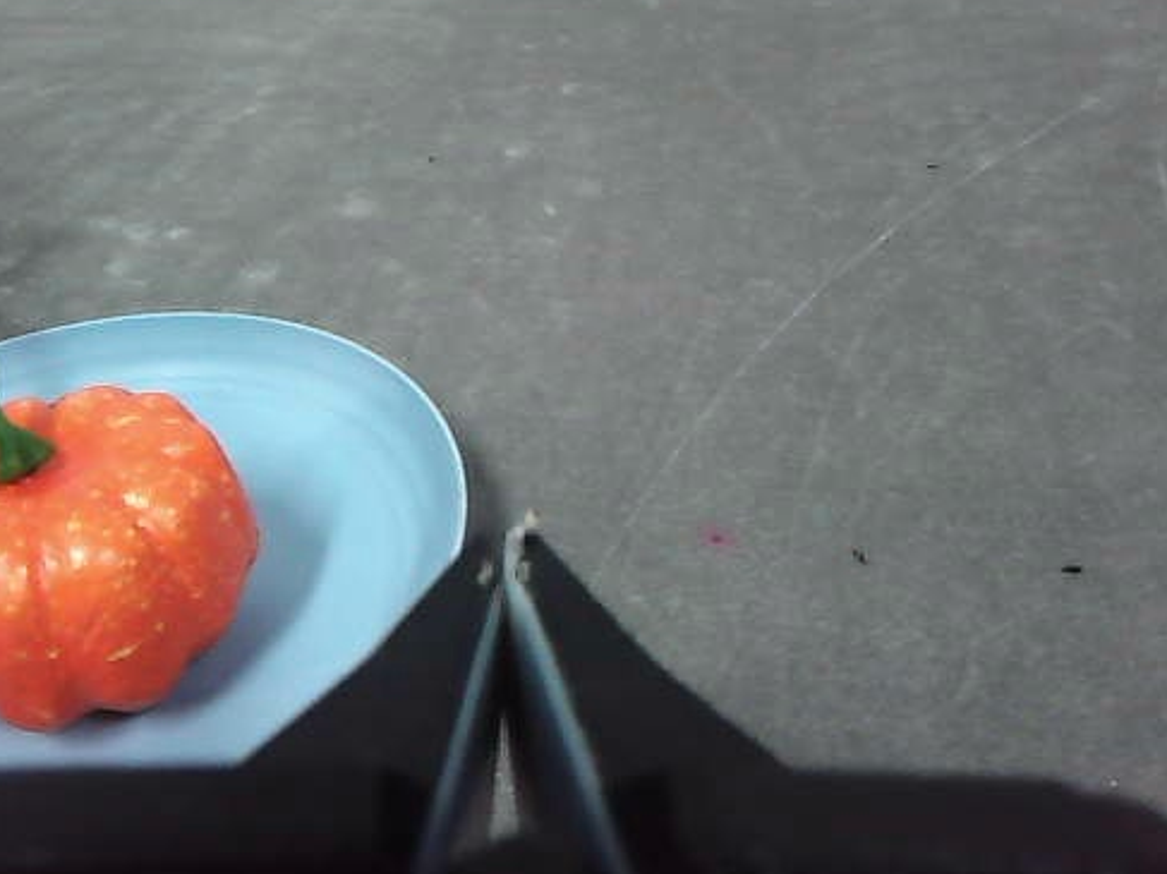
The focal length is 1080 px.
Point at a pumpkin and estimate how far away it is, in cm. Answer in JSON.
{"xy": [70, 551], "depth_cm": 22.8}
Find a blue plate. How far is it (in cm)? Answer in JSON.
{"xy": [331, 427], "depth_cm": 33.4}
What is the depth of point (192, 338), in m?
0.356
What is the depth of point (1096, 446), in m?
0.319
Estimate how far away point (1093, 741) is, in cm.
24.0
